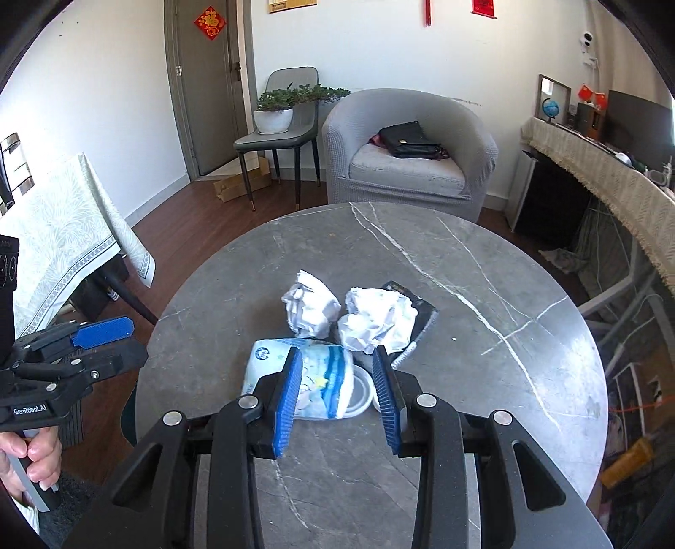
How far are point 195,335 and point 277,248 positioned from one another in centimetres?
14.3

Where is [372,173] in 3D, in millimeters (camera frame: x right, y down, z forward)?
(142, -441, 954)

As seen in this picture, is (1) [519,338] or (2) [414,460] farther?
(1) [519,338]

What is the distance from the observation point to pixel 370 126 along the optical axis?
45.33 inches

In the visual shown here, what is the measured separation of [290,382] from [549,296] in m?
0.309

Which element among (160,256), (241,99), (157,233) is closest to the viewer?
(160,256)

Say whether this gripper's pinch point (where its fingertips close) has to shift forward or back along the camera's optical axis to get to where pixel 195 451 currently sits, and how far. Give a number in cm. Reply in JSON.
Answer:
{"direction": "back", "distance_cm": 6.7}

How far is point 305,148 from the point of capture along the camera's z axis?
1.568m

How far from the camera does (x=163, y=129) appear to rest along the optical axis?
4.893 feet

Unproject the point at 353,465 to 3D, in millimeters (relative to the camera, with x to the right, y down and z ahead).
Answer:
(11, 118, 140)

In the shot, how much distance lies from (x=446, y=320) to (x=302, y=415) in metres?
0.153

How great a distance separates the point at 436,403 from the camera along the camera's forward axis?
0.244ft

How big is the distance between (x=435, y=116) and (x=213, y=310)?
137.2 centimetres

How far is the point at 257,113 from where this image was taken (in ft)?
3.695

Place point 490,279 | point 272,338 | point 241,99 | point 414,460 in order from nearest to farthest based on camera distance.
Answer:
1. point 414,460
2. point 272,338
3. point 490,279
4. point 241,99

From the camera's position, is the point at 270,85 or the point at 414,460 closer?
the point at 414,460

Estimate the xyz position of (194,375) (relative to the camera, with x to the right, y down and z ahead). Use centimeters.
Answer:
(-12.0, 7.7, 18.7)

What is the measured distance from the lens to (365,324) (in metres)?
0.167

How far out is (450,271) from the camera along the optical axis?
27.0cm

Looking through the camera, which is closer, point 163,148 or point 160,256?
point 160,256

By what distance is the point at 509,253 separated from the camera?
0.963 feet

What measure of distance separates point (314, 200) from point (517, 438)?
61.43 inches

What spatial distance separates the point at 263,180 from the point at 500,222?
1582 mm

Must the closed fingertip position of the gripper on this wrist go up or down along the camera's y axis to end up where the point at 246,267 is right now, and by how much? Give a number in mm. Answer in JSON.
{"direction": "up", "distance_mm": 56}

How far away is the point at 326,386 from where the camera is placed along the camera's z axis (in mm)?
153

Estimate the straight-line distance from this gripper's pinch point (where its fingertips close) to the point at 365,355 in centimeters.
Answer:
5.6

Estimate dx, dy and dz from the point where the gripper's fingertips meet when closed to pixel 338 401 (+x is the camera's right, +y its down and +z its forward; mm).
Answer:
(0, 33, 15)
